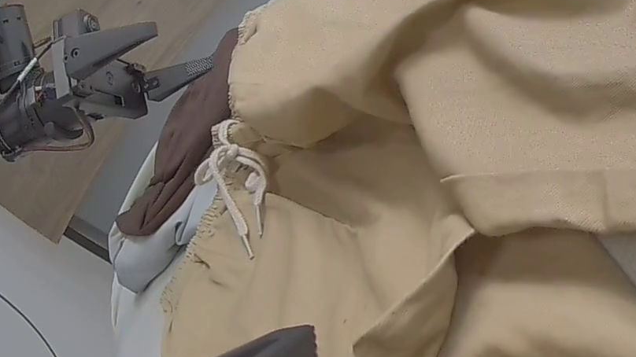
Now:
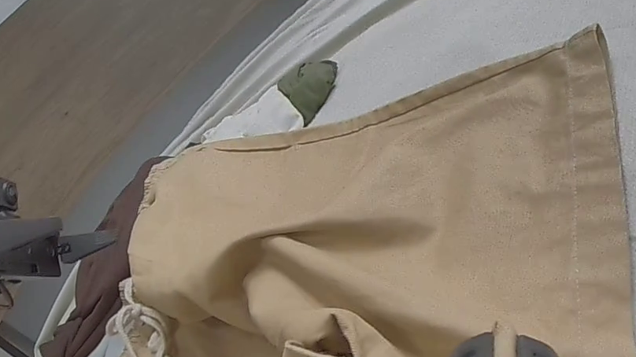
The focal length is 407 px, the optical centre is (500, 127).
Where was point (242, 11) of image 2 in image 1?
out of view
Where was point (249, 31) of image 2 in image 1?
out of view
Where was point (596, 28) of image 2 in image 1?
out of view
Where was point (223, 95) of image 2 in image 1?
out of view
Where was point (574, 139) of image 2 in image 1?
out of view
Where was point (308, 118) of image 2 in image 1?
out of view
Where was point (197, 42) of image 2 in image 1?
out of view
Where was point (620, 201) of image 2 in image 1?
out of view
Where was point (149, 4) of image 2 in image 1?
out of view
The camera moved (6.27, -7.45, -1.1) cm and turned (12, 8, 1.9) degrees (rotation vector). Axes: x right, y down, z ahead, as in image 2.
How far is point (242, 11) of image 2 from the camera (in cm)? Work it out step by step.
Same point in image 1: out of view, so can't triangulate
Estimated depth ≈ 96.2 cm
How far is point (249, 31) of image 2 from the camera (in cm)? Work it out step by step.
Same point in image 1: out of view, so can't triangulate
Estimated depth ≈ 101.9 cm
